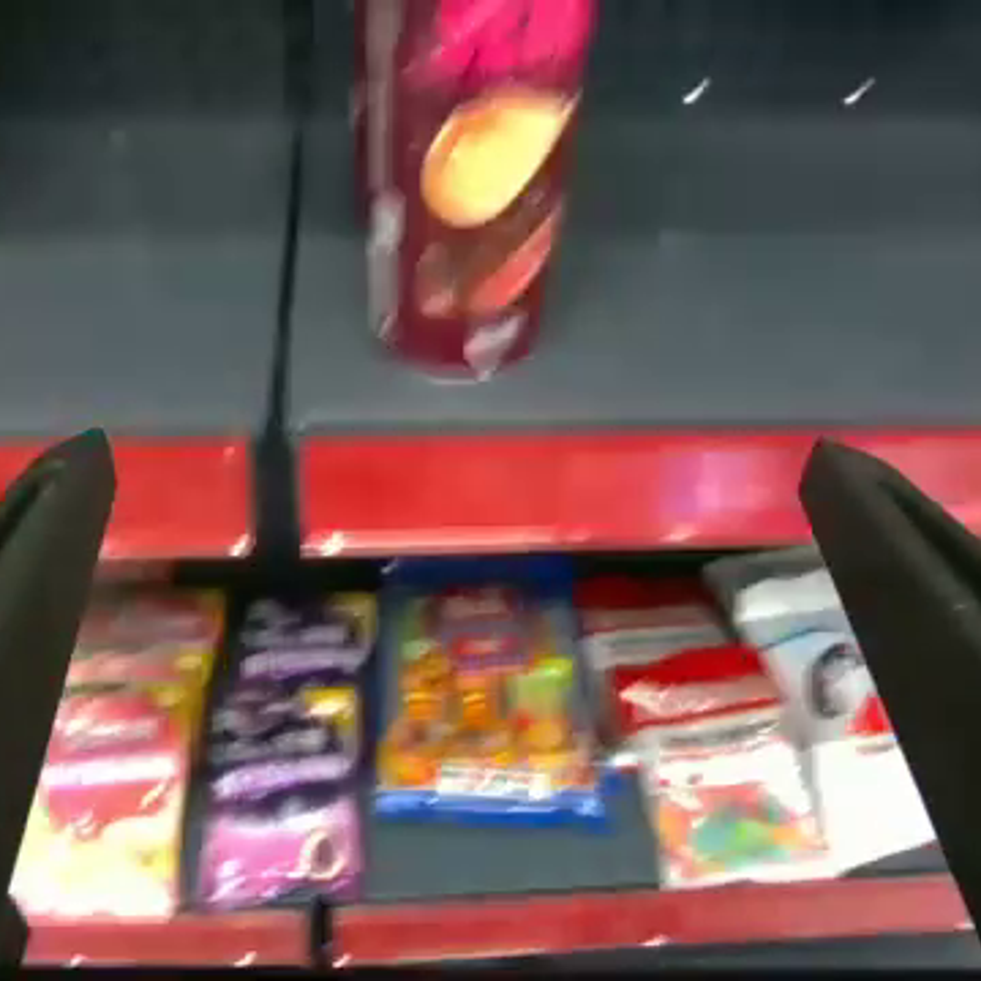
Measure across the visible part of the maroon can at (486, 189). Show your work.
True size ≈ 6.3 cm
Endpoints: (369, 189), (562, 189)
Apparent size = 562 − 369 = 193 px
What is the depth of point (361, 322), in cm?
34.9
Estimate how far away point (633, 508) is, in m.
0.308
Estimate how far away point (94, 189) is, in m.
0.438
